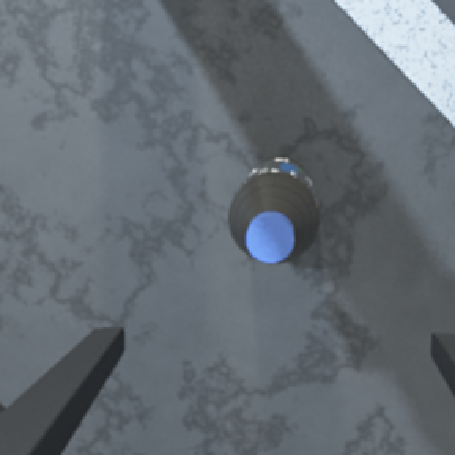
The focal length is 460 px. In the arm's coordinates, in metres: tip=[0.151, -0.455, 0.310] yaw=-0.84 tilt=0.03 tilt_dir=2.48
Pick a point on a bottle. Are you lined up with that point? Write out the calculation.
Bottle: pixel (274, 202)
Spot straight below the gripper: (289, 186)
Gap right in the image ≈ -0.009 m
Gap up in the image ≈ -0.008 m
Image right, in the arm's axes = (cos(yaw), sin(yaw)) = (cos(-0.84), sin(-0.84)) = (0.667, -0.745)
Image up, in the arm's axes = (-sin(yaw), cos(yaw)) = (0.745, 0.667)
Move = gap right × image right + gap up × image up = -0.009 × (0.667, -0.745) + (-0.008) × (0.745, 0.667) = (-0.012, 0.001) m
Target = tip + move = (0.151, -0.455) + (-0.012, 0.001) = (0.139, -0.454) m
Length of the move = √((-0.012)² + 0.001²) = 0.012 m
Lined up (within 0.02 m)? 0.012 < 0.02, so yes
